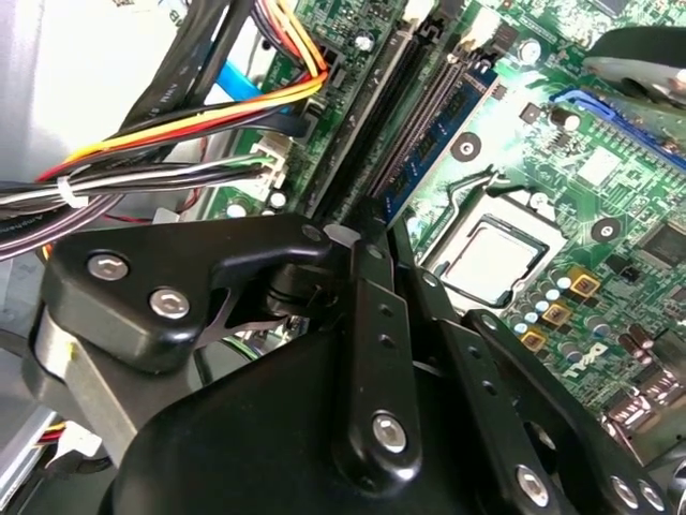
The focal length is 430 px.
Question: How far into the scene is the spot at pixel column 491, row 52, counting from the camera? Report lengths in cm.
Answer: It's about 13.6 cm away.

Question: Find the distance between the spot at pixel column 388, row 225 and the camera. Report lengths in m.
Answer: The depth is 0.155 m.

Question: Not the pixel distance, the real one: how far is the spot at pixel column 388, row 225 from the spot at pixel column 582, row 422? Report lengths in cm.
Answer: Straight line: 8.6 cm.

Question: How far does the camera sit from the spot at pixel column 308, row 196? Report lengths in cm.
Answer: I'd say 16.4 cm.

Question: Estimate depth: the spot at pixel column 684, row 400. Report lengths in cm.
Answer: 21.8 cm from the camera.

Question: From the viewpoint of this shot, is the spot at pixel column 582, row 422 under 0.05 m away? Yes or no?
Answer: No.

